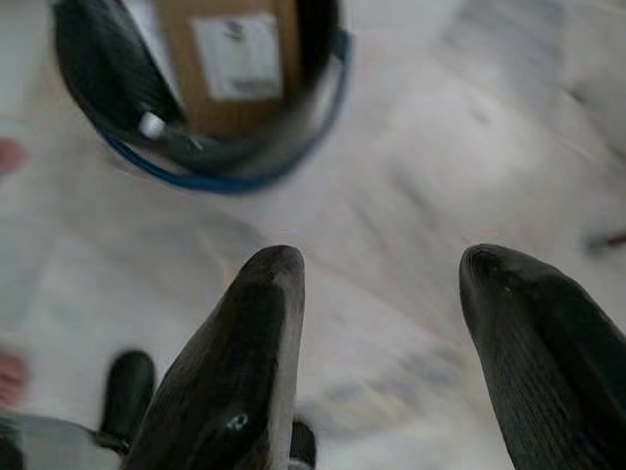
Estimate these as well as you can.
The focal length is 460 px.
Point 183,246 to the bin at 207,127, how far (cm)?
Approximately 19.1 centimetres.
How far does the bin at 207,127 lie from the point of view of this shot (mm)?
Somewhere near 572 millimetres.
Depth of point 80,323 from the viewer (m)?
0.659 metres, roughly.
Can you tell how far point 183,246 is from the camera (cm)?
Point 183,246 sits about 67.5 centimetres away.
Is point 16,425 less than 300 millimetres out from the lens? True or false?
false
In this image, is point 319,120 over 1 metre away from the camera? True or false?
false
